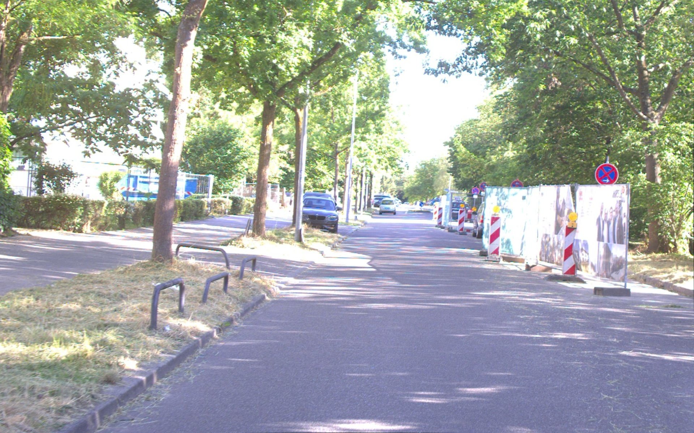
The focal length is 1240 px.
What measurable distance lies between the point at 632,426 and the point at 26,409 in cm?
408

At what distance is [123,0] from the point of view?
28855 millimetres

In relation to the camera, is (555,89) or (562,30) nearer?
(562,30)

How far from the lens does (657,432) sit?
839 cm

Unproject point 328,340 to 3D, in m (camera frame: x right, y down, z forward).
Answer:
(-0.17, 1.37, 13.26)

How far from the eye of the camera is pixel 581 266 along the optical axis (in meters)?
25.4

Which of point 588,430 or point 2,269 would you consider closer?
point 588,430

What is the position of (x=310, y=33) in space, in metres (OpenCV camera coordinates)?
(-0.81, -4.17, 28.97)

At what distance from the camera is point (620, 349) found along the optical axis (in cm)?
1309

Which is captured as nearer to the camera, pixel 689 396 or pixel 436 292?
pixel 689 396

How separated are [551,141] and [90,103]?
19.8 metres

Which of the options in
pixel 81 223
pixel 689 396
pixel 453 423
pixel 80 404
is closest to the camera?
pixel 80 404

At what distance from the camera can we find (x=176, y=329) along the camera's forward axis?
39.3 ft

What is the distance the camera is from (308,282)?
22.2 metres

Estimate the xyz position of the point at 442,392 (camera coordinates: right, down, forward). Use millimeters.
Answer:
(778, 1420, 9824)

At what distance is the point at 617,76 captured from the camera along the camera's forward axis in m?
43.1

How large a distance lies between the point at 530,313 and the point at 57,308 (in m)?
6.77

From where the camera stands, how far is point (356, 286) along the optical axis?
2140cm

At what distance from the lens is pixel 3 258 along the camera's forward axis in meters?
20.4

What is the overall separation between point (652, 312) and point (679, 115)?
935 inches

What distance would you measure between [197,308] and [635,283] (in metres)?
14.2

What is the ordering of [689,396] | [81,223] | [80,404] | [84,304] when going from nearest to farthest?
[80,404], [689,396], [84,304], [81,223]

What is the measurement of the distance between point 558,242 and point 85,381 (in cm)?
1989
